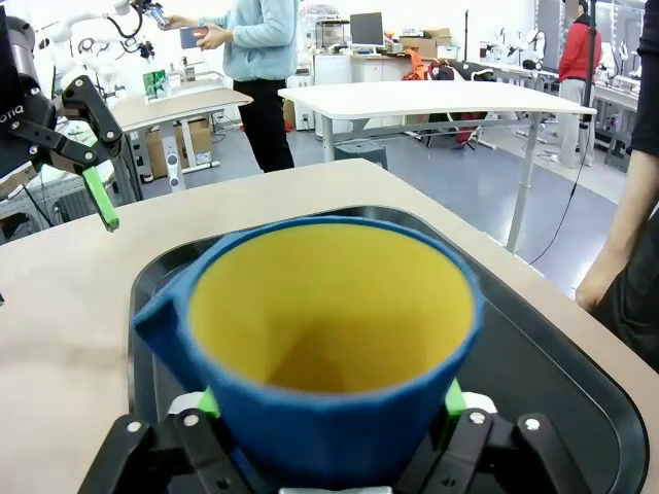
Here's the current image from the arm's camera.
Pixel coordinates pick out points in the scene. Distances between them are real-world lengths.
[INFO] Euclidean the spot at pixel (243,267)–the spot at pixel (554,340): 21 centimeters
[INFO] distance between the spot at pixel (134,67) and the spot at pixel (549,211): 370 centimeters
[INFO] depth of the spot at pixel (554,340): 21 centimeters
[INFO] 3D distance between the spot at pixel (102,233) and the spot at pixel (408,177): 262 centimeters
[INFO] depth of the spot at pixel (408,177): 279 centimeters
